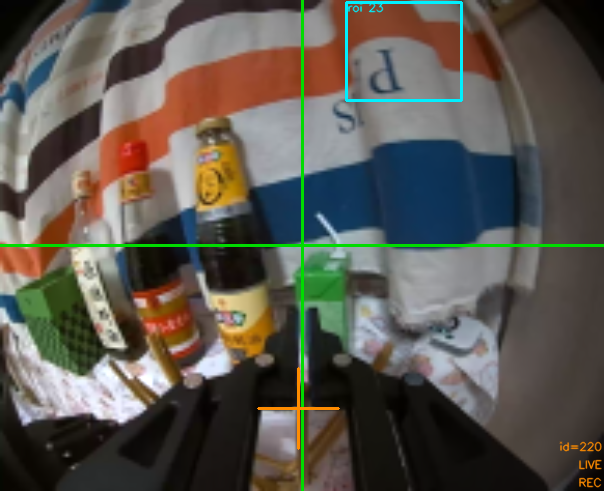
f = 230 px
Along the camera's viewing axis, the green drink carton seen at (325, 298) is 17.9 cm out.
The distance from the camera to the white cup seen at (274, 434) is 19.6 cm.
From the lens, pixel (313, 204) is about 21.7 cm away.
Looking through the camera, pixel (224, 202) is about 16.7 cm away.
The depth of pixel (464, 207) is 11.4 cm.
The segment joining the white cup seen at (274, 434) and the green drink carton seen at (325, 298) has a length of 17.1 cm.
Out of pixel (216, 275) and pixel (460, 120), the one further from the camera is pixel (216, 275).
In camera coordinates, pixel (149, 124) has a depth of 20.0 cm.
